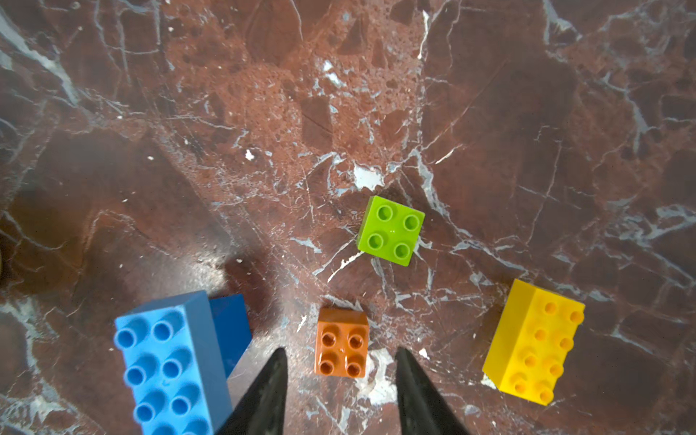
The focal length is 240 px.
distance the yellow brick at pixel [542, 318] and the small orange brick at pixel [342, 327]
Options: 0.08 m | 0.12 m
0.12 m
I need the width of the small green brick at pixel [390, 228].
Options: 0.03 m | 0.09 m | 0.06 m | 0.15 m
0.03 m
Estimate the small orange brick at pixel [342, 327]'s real width, not how big it looks in the image.
Options: 0.03 m | 0.05 m
0.03 m
